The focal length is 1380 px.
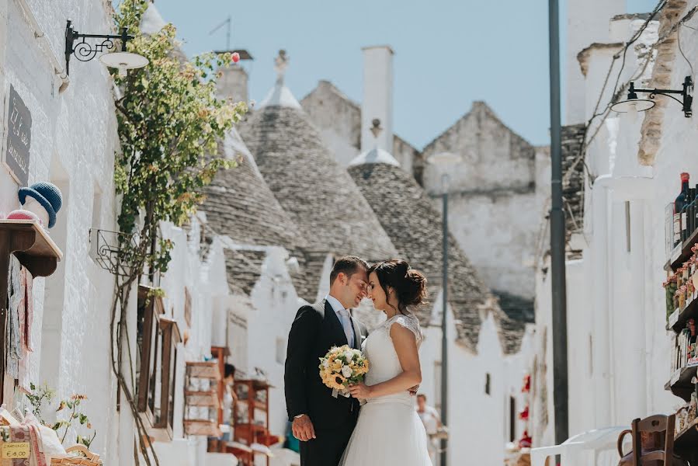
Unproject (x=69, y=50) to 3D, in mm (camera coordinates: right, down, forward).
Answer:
(-2133, -1390, 10531)

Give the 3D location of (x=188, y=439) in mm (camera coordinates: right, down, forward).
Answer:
(-2366, 3046, 20312)

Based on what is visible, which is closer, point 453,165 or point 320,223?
point 320,223

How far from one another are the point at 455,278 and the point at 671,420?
32963 millimetres

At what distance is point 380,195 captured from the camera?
43.4 metres

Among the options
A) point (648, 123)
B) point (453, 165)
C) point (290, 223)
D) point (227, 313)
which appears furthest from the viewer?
point (453, 165)

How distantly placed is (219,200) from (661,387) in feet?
58.5

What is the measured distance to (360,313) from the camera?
1345 inches

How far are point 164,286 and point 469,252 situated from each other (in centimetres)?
2934

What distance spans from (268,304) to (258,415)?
2317mm

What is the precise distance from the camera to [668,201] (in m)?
12.5

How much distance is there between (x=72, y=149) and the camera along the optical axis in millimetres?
10945

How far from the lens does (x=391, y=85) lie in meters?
45.8

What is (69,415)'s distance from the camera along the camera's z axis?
1127cm

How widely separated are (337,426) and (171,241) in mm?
5889

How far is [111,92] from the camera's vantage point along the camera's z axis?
43.0 feet

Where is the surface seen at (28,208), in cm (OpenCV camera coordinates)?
(-196, -15, 843)

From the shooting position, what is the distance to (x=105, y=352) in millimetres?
13211

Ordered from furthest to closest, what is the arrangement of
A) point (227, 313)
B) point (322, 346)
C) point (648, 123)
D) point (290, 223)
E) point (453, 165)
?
1. point (453, 165)
2. point (290, 223)
3. point (227, 313)
4. point (648, 123)
5. point (322, 346)

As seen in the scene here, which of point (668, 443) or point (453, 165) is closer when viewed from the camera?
point (668, 443)

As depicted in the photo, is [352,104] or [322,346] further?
[352,104]

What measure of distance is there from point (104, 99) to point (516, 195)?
3514 centimetres

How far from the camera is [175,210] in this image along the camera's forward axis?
13875 mm
